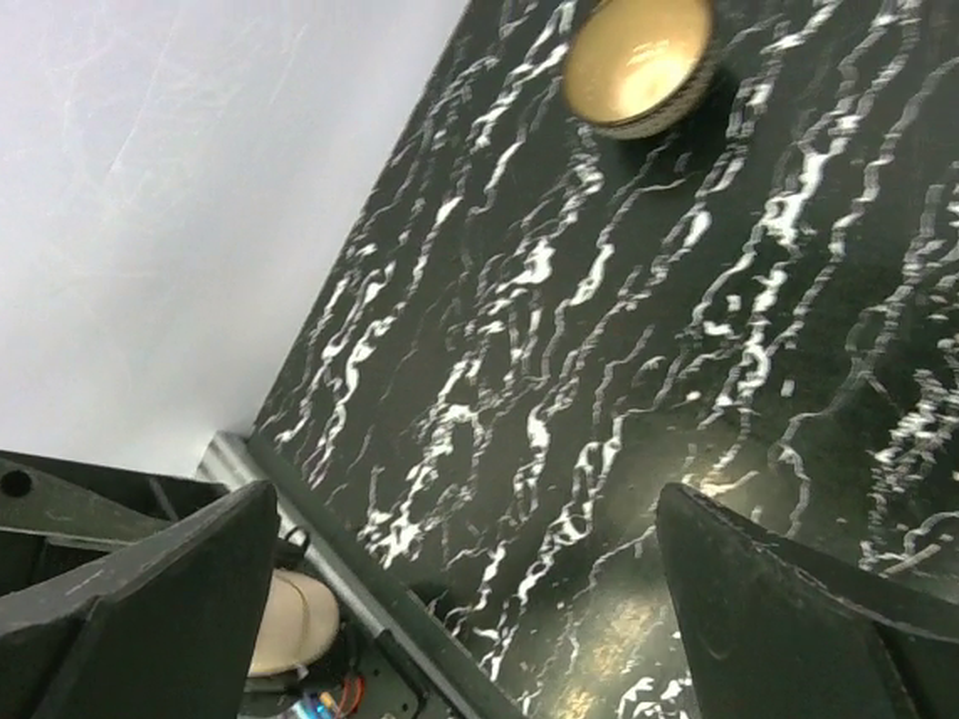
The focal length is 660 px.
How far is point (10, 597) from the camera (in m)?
0.087
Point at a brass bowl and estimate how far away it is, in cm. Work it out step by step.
Pixel: (639, 68)
Opposite edges: (565, 69), (714, 69)
Apparent size = 714 − 565 = 149 px
True size ≈ 11.0 cm
Distance from the camera = focal length × true size ÷ apparent size = 660 × 11.0 ÷ 149 = 48.7 cm
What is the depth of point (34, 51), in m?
0.485
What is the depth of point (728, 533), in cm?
10.8
